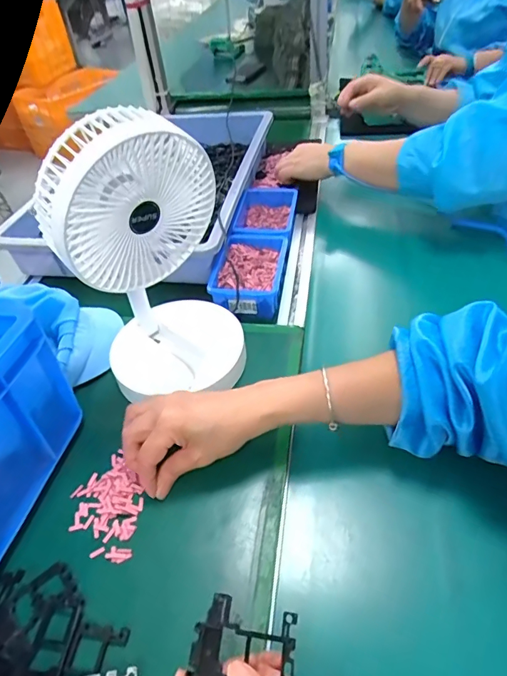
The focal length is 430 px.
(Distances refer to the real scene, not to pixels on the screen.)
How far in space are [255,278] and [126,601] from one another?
0.422m

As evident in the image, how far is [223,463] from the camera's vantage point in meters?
0.428

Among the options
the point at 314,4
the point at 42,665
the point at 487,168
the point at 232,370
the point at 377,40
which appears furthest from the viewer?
the point at 377,40

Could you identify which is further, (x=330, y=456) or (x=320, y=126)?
(x=320, y=126)

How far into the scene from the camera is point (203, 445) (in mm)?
390

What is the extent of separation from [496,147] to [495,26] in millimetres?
902

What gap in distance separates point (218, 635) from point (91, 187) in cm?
37.3

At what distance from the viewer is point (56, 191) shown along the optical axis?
33.6cm

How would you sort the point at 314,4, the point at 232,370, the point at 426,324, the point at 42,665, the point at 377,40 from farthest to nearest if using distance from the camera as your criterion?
the point at 377,40 > the point at 314,4 > the point at 232,370 > the point at 426,324 > the point at 42,665

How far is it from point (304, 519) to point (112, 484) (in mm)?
186

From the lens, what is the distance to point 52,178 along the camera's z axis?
13.28 inches

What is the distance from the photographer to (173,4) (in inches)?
90.88

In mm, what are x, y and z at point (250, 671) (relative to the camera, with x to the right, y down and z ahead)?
(-2, 204, 266)

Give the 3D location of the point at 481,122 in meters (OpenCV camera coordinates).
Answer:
(0.313, -0.296, 0.597)

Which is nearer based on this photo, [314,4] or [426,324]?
[426,324]

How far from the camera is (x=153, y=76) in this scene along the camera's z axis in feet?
3.708

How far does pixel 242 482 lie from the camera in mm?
417

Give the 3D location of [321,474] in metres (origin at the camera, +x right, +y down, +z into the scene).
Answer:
(0.069, 0.139, 0.442)

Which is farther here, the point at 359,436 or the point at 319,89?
the point at 319,89

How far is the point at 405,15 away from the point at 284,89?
14.75 inches

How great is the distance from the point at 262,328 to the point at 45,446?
280mm

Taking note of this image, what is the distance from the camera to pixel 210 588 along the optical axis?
14.31 inches

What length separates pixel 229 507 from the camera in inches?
15.92
